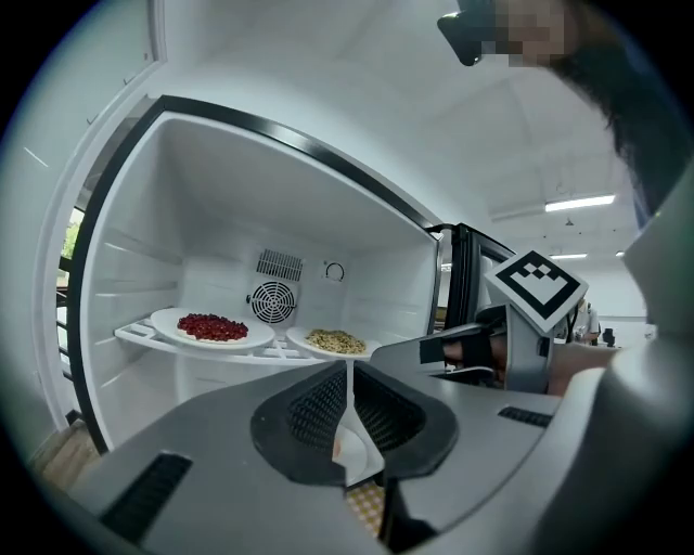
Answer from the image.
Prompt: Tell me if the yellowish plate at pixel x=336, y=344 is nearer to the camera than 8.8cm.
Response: No.

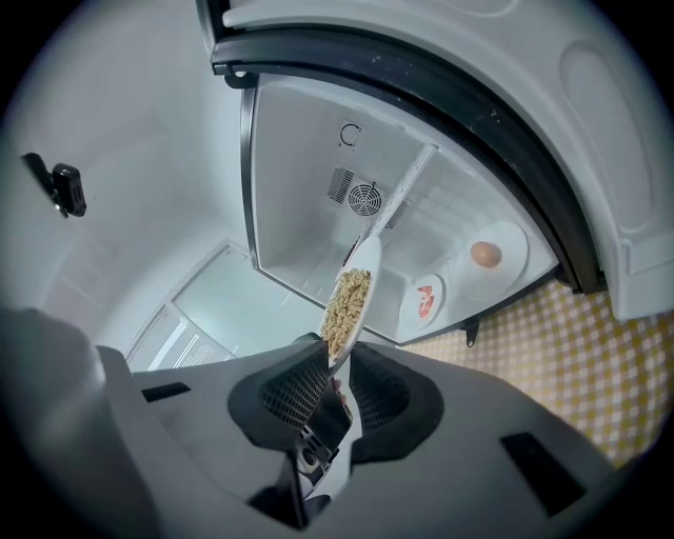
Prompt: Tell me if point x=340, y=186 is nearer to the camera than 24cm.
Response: No.

